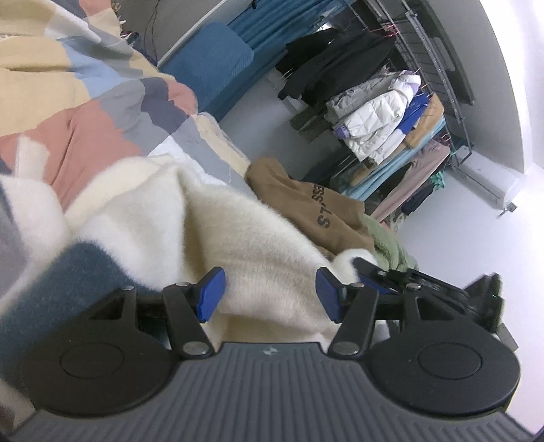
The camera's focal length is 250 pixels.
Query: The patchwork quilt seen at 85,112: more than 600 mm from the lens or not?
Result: No
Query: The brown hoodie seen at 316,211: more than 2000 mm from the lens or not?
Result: No
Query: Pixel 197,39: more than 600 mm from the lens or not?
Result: Yes
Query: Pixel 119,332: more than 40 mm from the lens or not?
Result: Yes
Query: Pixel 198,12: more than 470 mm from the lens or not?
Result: Yes
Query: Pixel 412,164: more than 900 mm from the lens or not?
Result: Yes
